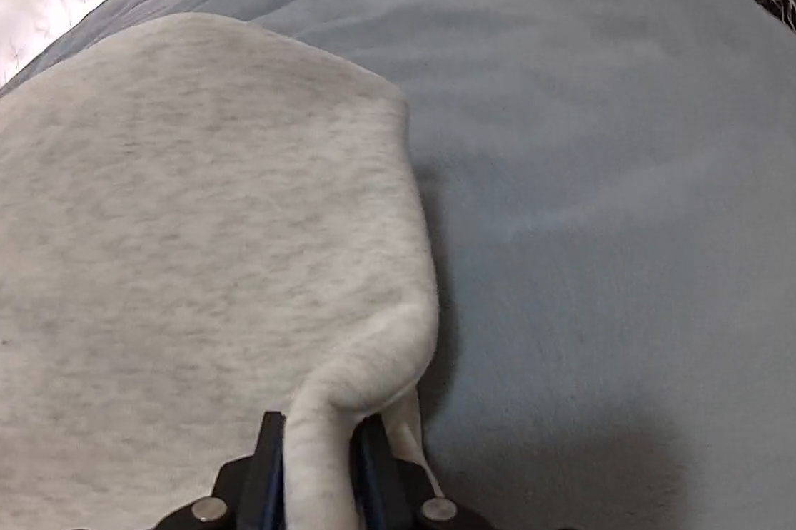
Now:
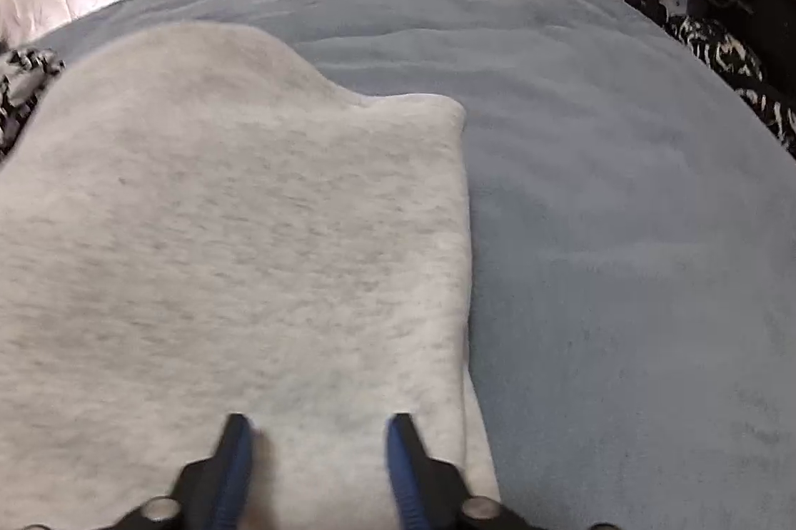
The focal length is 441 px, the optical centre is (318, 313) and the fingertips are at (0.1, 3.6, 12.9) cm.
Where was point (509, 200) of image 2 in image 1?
[450, 163]
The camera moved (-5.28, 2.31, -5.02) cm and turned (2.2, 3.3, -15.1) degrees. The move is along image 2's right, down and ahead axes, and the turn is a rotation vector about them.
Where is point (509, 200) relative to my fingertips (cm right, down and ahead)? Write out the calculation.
In image 1: (450, 163)
Lens distortion: too large to triangulate
Depth by eye ≈ 24.5 cm
Right of the camera ≈ 11.6 cm
Down from the camera ≈ -6.9 cm
From the fingertips = (right, down, depth) - fingertips = (11.6, -6.9, 24.5) - (0.1, 3.6, 12.9) = (11.5, -10.5, 11.6) cm
Between the fingers? no
